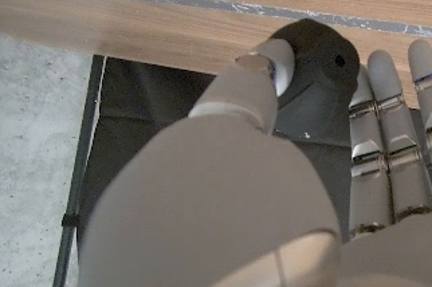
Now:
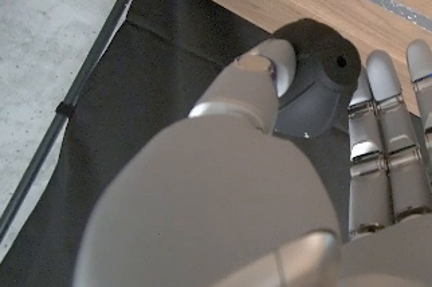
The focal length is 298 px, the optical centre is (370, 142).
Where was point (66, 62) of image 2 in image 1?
[56, 175]
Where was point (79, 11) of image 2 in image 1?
[53, 122]
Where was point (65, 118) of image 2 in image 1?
[72, 229]
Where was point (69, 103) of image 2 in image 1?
[72, 214]
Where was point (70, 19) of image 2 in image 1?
[47, 133]
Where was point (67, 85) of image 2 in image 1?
[65, 196]
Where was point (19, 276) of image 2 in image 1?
out of view
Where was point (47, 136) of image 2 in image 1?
[61, 250]
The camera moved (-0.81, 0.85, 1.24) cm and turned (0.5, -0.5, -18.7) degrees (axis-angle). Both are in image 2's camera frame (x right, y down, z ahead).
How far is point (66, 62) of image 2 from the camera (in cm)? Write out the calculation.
Match in image 1: (56, 175)
Lens distortion: small, but non-square pixels can throw off triangulation
Estimated depth: about 68.5 cm
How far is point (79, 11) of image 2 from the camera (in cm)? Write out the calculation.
Match in image 1: (53, 122)
Lens distortion: small, but non-square pixels can throw off triangulation
Estimated depth: about 66.8 cm
